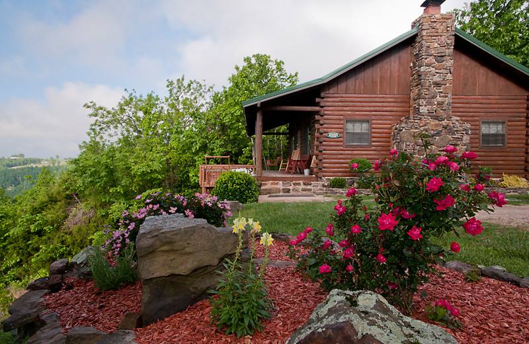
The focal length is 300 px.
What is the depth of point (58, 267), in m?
4.47
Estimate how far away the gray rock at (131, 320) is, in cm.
263.7
